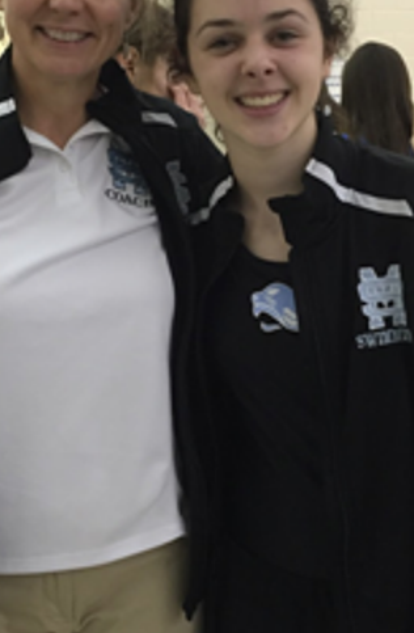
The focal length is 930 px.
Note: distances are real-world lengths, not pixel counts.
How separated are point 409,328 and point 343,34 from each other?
0.47m

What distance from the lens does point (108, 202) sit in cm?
121

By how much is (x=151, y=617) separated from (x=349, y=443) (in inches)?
14.4

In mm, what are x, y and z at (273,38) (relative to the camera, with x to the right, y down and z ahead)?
(84, -356, 1206)

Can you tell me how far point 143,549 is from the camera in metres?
1.21

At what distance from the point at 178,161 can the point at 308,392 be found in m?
0.40

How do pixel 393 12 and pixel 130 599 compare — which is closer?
pixel 130 599

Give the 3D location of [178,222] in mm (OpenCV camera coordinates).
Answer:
(-38, -125, 1238)

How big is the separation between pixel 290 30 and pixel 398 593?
0.73 metres

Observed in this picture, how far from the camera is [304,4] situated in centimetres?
122

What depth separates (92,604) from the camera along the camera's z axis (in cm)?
120

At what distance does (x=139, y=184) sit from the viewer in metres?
1.26

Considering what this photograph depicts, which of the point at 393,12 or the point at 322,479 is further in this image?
the point at 393,12

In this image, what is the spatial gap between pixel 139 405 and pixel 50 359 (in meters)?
0.13

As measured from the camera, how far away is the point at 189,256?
4.04 ft

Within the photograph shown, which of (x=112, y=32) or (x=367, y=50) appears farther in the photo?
(x=367, y=50)

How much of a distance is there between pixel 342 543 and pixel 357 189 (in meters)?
0.44

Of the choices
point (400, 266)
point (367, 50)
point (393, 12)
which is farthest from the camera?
point (393, 12)

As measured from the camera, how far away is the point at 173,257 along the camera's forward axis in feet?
4.04

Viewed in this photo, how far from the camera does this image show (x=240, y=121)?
1201mm

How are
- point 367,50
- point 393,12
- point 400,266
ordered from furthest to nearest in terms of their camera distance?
point 393,12 > point 367,50 > point 400,266

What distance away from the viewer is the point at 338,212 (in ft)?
3.85

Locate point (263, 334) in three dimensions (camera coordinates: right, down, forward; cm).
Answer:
(7, 2, 118)
